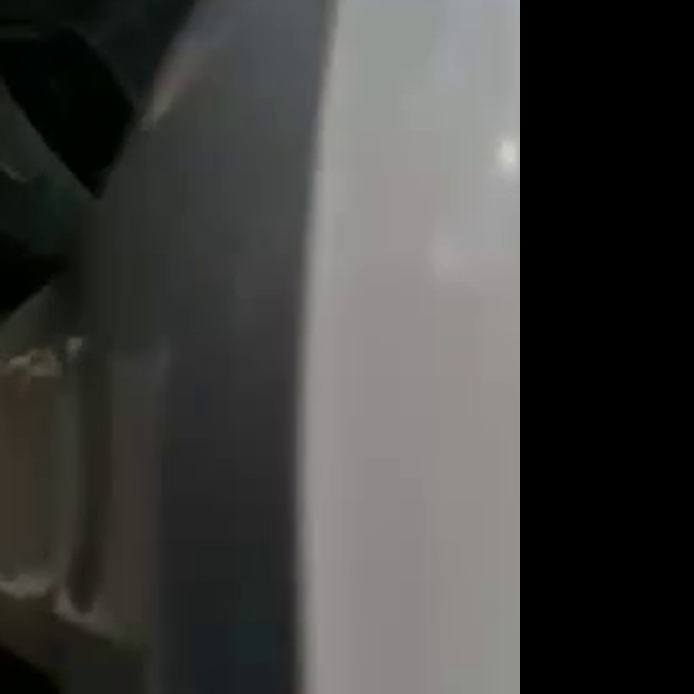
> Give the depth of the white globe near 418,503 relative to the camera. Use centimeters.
About 4.7 centimeters from the camera.
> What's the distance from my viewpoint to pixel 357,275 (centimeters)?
It's roughly 4.8 centimeters from the lens.
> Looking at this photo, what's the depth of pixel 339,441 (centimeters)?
The depth is 4.7 centimeters.
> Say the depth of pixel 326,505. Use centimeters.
Roughly 4.6 centimeters.
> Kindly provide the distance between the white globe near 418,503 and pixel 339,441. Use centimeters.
0.6 centimeters
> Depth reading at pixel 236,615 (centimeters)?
Close to 4.8 centimeters.
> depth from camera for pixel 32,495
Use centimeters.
Pixel 32,495 sits about 6.6 centimeters away.
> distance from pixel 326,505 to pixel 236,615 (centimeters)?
Roughly 0.9 centimeters.
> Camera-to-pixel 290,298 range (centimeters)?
4.8 centimeters, roughly.
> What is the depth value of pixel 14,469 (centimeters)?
Estimated at 6.7 centimeters.
